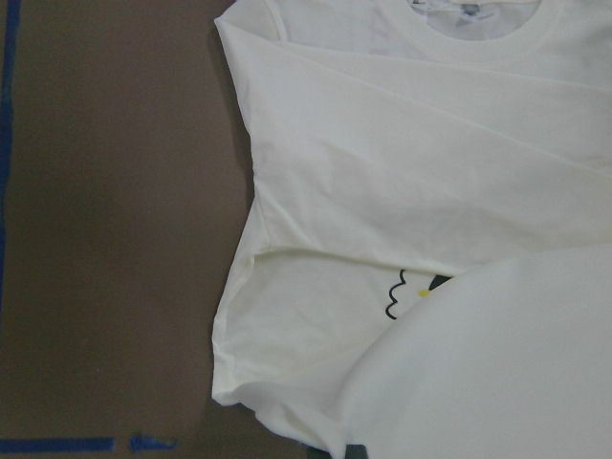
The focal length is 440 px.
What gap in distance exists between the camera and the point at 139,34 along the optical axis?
14.21 inches

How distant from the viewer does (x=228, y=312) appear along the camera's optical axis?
1.191 feet

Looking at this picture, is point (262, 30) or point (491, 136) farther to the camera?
point (491, 136)

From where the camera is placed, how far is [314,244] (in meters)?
0.375

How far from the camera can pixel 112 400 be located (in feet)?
1.139

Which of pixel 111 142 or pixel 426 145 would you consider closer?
pixel 111 142

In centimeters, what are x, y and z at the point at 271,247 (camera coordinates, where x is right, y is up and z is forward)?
(-2.9, -1.3, 37.0)

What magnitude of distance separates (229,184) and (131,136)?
86 millimetres

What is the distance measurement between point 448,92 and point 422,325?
0.723 ft

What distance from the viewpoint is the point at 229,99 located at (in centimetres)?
36.9

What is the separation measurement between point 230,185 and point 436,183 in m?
0.177

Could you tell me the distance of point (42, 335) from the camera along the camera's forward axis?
341 millimetres

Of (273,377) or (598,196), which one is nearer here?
(273,377)

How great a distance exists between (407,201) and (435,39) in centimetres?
14.9

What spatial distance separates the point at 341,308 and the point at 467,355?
0.365 ft

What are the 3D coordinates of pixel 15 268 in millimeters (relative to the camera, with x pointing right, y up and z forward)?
(-223, -28, 340)

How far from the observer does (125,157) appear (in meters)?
0.355

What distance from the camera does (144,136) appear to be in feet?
1.175

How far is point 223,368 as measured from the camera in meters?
0.361

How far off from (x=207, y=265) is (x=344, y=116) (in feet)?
0.560

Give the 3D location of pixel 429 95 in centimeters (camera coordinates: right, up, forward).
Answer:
(10.9, 12.1, 39.3)
